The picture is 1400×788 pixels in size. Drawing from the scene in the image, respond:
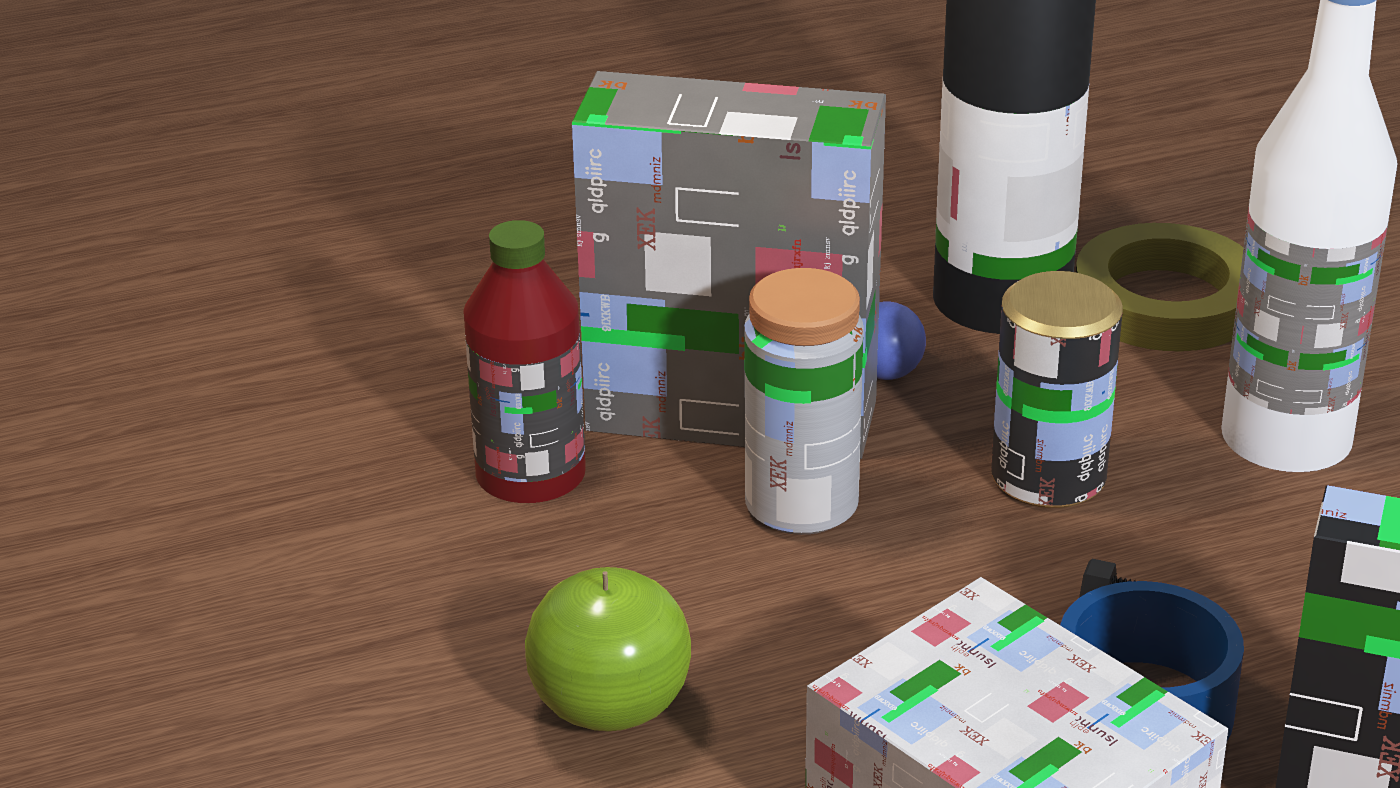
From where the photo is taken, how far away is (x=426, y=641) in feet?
4.54

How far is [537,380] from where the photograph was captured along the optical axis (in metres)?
1.44

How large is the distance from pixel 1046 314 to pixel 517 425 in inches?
11.78

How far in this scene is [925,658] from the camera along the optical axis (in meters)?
1.22

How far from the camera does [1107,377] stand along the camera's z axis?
1431mm

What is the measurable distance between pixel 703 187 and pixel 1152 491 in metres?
0.31

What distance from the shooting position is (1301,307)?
1.44 meters

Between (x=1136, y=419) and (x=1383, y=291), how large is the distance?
8.88 inches

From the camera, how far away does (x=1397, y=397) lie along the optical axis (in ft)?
5.12

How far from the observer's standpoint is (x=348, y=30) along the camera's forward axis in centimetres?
198.5

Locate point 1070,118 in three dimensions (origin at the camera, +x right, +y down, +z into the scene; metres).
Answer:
(0.221, -0.164, 1.551)

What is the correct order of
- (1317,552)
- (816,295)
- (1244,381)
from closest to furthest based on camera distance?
(1317,552)
(816,295)
(1244,381)

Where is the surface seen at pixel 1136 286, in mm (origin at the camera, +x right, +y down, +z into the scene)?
(280, -69, 1668)

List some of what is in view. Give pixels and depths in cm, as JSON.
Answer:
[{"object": "box", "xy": [709, 234], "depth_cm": 144.8}, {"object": "can", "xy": [1055, 388], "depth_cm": 142.3}]

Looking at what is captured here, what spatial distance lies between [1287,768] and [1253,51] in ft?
2.75

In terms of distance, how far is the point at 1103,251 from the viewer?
65.26 inches

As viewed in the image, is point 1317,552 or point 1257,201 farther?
point 1257,201

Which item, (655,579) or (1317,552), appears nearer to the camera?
(1317,552)
